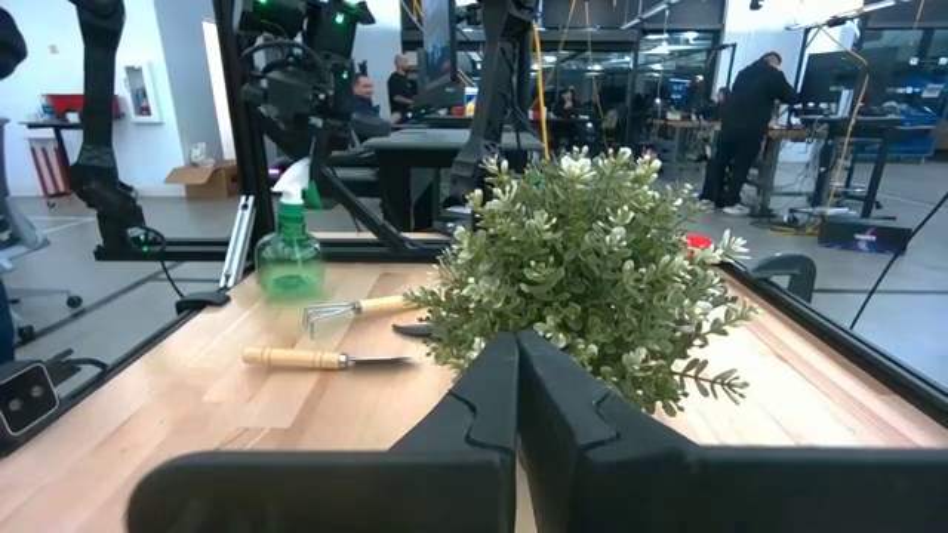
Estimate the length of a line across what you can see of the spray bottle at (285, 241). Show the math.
Real span ~ 15.2 cm
Edges: (277, 180), (294, 299)
Apparent span = sqrt((294 - 277)**2 + (299 - 180)**2) = 120 px
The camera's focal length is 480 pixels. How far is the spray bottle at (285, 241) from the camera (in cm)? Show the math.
Depth = focal length * real span / apparent span = 480 * 15.2 / 120 = 60.8 cm
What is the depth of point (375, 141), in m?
1.251
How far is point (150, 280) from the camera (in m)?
3.110
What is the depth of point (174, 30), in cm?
518.2
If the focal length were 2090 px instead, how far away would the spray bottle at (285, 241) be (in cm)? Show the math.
Depth = focal length * real span / apparent span = 2090 * 15.2 / 120 = 264.7 cm
